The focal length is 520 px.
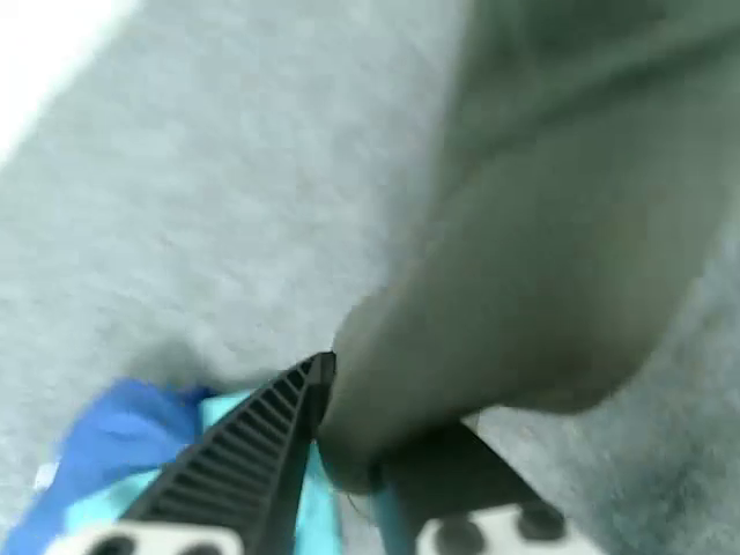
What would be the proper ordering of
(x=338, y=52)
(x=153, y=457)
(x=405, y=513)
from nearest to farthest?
(x=405, y=513)
(x=153, y=457)
(x=338, y=52)

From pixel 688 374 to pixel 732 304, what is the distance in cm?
3.8

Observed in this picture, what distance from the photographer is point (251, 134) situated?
0.341 metres

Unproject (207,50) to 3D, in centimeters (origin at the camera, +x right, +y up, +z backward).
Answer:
(-11.0, 15.6, -35.8)

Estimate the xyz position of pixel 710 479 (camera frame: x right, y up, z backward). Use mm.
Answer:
(161, -94, -245)

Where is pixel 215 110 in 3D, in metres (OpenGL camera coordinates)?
(-0.102, 0.113, -0.351)

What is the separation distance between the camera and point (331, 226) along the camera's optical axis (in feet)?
1.038

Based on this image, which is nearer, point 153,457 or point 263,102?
point 153,457

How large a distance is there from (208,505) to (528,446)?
0.733 ft

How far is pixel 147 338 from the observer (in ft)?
1.158

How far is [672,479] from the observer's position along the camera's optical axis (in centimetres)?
25.0

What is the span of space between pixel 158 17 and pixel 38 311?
231mm

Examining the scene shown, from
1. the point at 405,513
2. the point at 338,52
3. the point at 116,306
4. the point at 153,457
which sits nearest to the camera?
the point at 405,513

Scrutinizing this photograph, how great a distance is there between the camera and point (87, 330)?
37.1 cm

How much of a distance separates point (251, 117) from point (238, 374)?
0.166m

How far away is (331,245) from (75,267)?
0.655ft

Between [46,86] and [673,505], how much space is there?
0.495m

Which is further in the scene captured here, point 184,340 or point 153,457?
point 184,340

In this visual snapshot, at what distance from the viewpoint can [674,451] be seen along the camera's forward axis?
0.251 m

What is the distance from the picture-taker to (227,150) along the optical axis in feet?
1.133

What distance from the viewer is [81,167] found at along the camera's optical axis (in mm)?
385

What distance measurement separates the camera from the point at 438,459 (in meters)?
0.097

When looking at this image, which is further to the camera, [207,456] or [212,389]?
[212,389]
